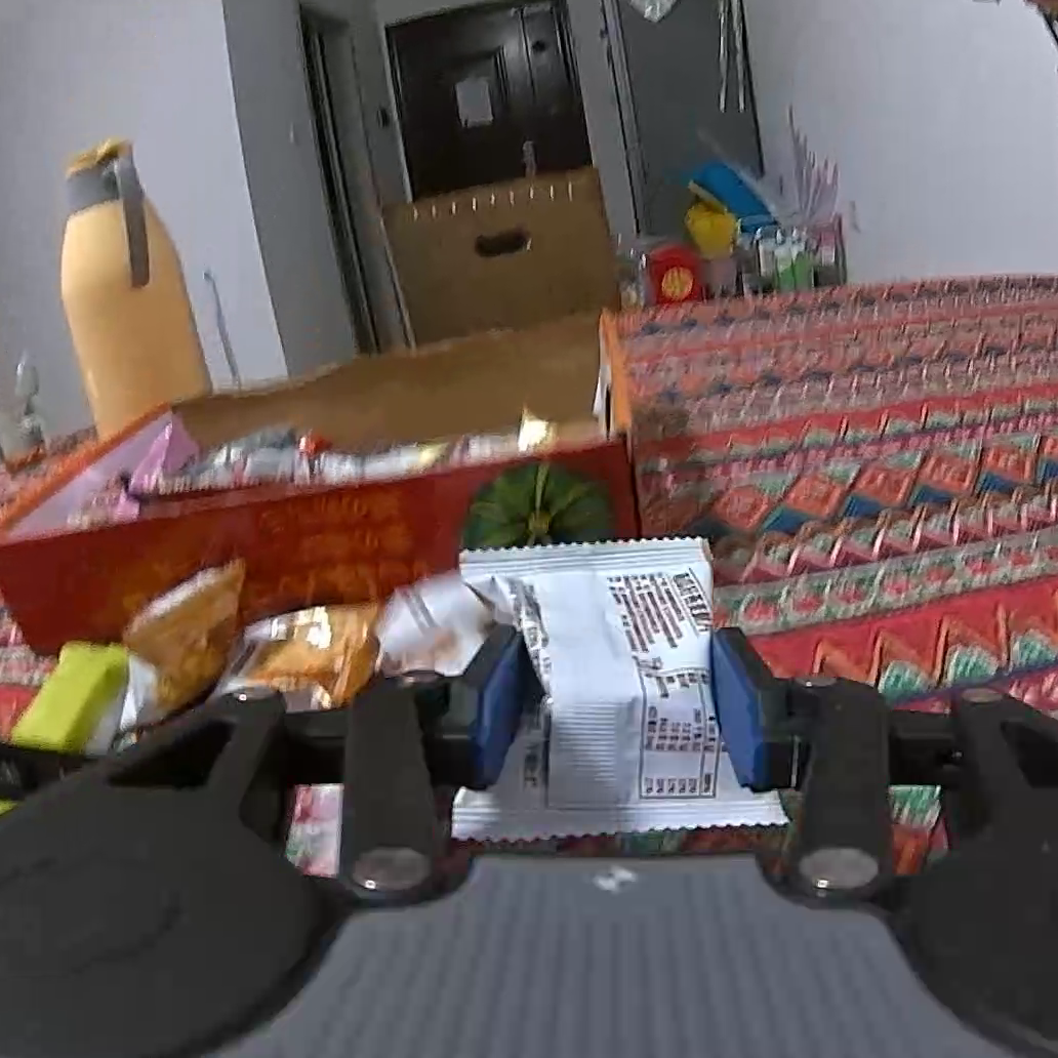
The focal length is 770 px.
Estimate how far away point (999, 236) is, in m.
1.144
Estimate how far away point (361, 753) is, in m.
0.076
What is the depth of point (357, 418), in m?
0.509
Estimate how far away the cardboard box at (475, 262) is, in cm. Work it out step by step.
Actual size ~ 38.3 cm
Edge pixels: (397, 278), (609, 236)
Size in pixels = sqrt((609 - 397)**2 + (278 - 236)**2) = 216 px
Depth = focal length * actual size / size in pixels = 770 * 38.3 / 216 = 136.5 cm
